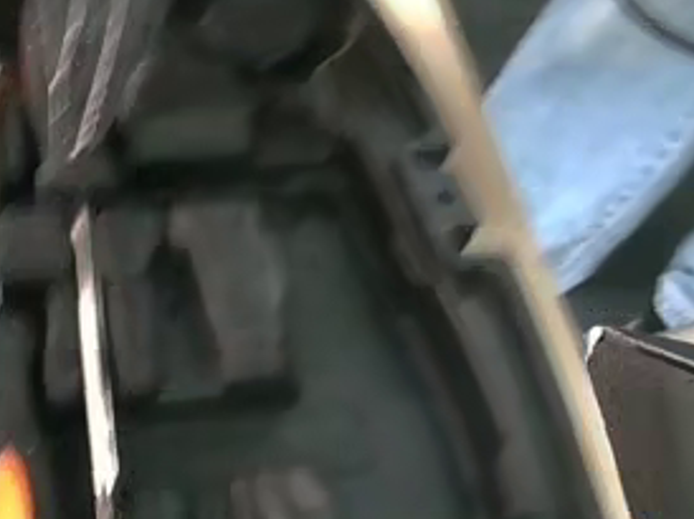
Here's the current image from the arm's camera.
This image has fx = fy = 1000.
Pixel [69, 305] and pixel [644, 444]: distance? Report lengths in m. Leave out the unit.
0.156
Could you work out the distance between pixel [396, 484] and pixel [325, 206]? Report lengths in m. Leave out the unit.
0.086
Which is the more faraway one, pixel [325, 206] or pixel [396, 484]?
pixel [325, 206]
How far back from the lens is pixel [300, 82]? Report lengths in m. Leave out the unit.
0.297
